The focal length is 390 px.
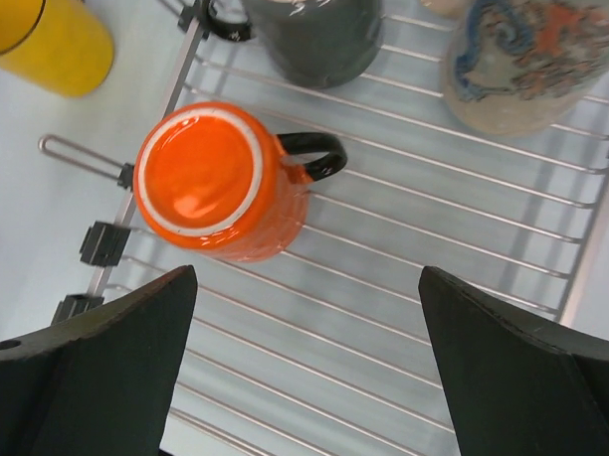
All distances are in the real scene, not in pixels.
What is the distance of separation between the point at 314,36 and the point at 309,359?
0.23 m

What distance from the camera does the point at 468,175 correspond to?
0.30 metres

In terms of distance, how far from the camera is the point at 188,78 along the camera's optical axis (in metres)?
0.36

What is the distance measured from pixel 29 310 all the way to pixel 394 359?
33.6 cm

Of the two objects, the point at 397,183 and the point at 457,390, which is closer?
the point at 457,390

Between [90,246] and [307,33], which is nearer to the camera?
[307,33]

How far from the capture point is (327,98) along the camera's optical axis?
0.33 m

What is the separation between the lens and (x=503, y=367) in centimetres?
8.4

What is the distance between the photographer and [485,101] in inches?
8.86

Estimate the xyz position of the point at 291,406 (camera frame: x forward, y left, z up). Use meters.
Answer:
(0.309, 0.011, -0.143)

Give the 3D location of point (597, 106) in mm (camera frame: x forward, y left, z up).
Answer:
(287, -220, 91)

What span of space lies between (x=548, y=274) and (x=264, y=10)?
0.26 meters

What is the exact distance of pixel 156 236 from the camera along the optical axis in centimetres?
34.6

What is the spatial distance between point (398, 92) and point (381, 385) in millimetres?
234

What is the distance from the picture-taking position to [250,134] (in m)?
0.20

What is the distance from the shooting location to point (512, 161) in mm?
294

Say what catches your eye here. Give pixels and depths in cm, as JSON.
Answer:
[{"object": "orange mug", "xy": [201, 174], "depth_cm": 20.8}]

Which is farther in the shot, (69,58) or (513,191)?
(69,58)
